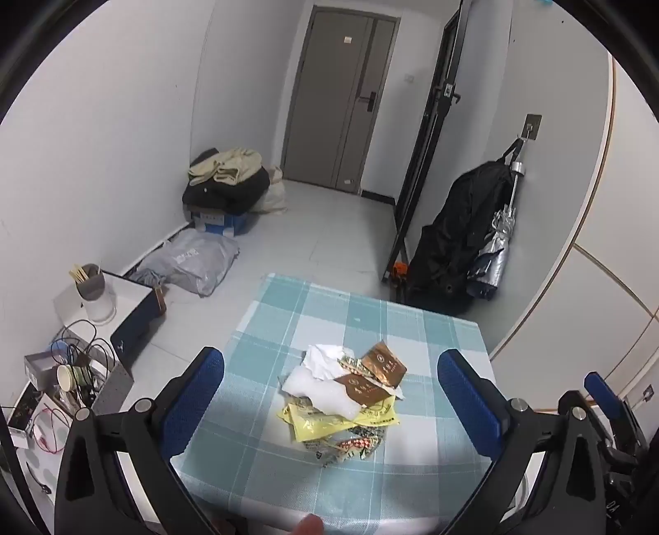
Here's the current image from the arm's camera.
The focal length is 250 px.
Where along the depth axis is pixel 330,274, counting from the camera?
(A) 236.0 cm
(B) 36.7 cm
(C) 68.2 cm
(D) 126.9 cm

D

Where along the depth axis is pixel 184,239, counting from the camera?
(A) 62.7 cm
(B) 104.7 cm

B

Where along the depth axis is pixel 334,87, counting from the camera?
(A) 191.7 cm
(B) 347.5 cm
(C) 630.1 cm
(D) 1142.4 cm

A

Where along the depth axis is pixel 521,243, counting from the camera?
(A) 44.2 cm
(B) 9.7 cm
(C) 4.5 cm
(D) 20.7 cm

A

